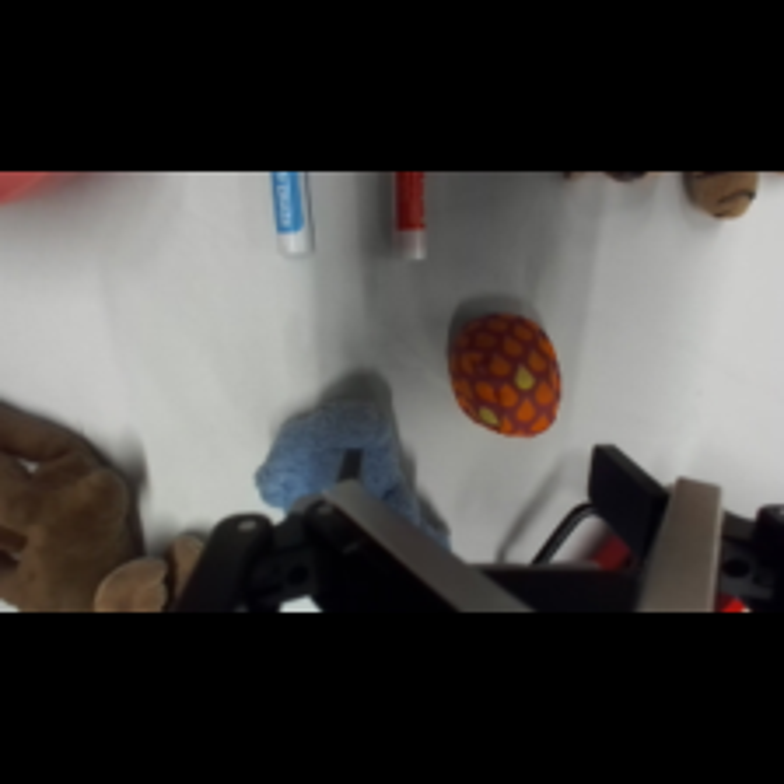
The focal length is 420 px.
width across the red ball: 5.6 centimetres
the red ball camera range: 21.4 centimetres
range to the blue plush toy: 23.5 centimetres
